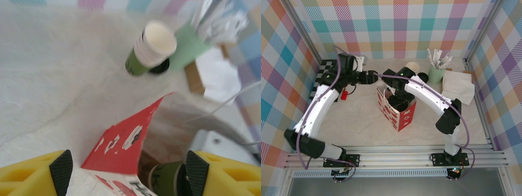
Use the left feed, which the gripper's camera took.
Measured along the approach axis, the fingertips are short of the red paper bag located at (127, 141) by 0.10 meters.
